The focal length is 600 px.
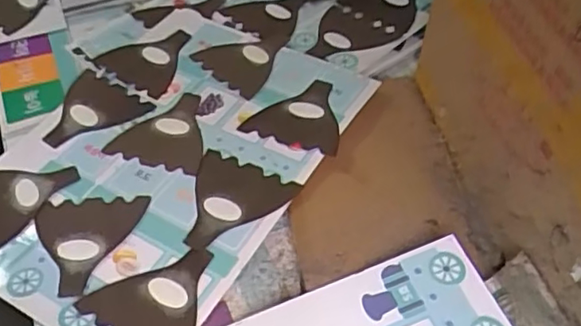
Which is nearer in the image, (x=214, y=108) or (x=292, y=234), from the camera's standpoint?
(x=292, y=234)

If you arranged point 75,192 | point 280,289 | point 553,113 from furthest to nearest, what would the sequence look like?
point 75,192 → point 280,289 → point 553,113

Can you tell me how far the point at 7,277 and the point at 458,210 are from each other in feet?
1.798

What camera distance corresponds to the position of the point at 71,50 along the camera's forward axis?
1.016 m

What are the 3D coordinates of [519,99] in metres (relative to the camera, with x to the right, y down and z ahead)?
(0.240, -0.066, 0.631)

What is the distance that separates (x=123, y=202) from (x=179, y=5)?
438 millimetres

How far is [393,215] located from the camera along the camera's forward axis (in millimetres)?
740

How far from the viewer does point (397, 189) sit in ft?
2.526

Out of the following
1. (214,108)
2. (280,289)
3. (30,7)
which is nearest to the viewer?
(280,289)

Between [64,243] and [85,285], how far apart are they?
2.47 inches

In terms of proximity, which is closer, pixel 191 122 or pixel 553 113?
pixel 553 113

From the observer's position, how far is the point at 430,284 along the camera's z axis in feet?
2.160

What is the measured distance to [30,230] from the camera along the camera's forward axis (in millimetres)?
746

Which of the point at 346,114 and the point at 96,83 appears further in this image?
the point at 96,83

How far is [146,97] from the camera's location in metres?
0.916

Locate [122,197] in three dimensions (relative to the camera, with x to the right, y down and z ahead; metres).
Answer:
(-0.217, 0.045, 0.778)

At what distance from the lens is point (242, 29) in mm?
994

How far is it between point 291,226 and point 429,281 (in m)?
0.174

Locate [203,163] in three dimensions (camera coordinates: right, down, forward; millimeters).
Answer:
(-116, 1, 802)

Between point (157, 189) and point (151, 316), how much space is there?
0.614 ft

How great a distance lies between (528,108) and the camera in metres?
0.617

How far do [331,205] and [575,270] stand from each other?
0.940ft

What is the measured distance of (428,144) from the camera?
81.3cm
